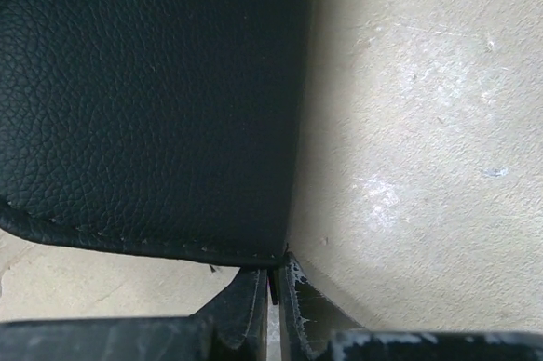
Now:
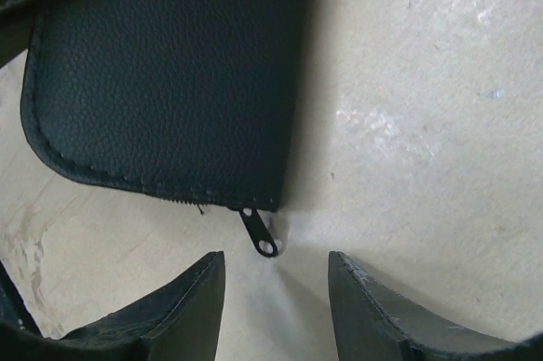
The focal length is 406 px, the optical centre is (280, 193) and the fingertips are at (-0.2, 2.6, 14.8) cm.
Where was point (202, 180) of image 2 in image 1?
[198, 234]
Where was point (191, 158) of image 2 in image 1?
[185, 207]
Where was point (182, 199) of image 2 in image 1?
[171, 257]
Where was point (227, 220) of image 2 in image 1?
[210, 275]
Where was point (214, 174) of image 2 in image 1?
[213, 226]
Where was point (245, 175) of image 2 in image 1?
[248, 227]
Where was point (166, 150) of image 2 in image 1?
[155, 196]
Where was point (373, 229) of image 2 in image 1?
[365, 302]
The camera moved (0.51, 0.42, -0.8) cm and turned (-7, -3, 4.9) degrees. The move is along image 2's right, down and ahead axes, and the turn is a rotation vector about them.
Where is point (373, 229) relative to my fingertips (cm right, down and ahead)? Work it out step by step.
Same point in image 1: (365, 302)
Lens distortion: small
With the camera's turn undone = (365, 302) rotated by (7, 3, -4.9) degrees = (392, 243)
Parallax in x = 392 - 373 = 19 px
Pixels from centre = 392 - 280 = 112 px
Depth = (focal length * move right - pixels from centre * move ahead) / parallax = (406 * 0.51 - 112 * (-0.8)) / 19 = (207.06 - (-89.6)) / 19 = 296.66 / 19 = 15.6 cm
Right of the camera = (x - centre x) * depth / focal length = (373 - 280) * 15.6 / 406 = 3.6 cm
Down from the camera = (y - centre y) * depth / focal length = (229 - 193) * 15.6 / 406 = 1.4 cm
Offset = (right, down, depth) - fingertips = (3.6, 1.4, 15.6) - (-0.2, 2.6, 14.8) = (3.8, -1.2, 0.8) cm
Between the fingers? maybe
